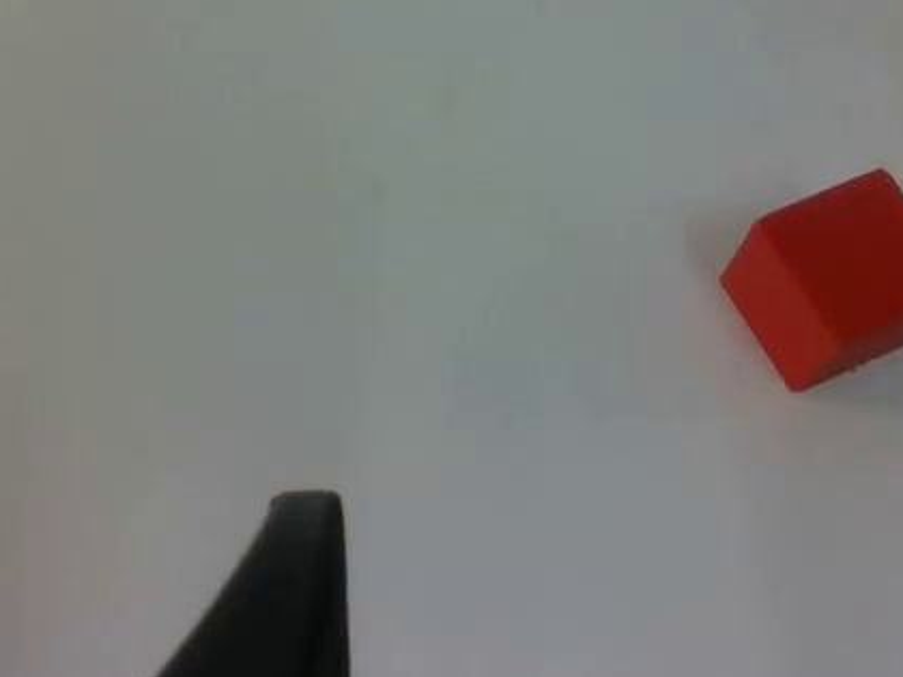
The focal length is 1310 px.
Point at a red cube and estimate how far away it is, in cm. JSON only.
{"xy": [846, 276], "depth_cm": 41.5}
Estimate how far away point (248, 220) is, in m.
0.471
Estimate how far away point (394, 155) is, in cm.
48.6
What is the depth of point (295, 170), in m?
0.481
